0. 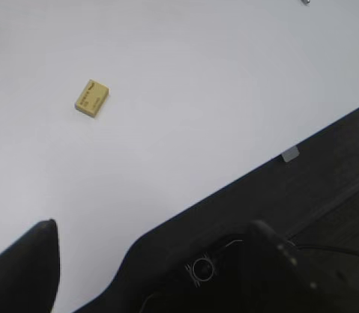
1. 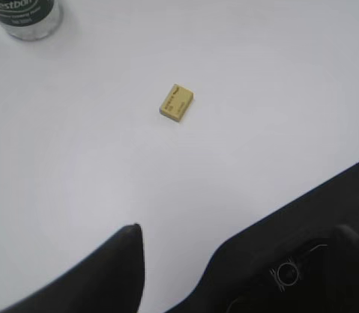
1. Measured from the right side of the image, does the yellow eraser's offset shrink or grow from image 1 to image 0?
Grow.
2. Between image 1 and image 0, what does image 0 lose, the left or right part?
Left.
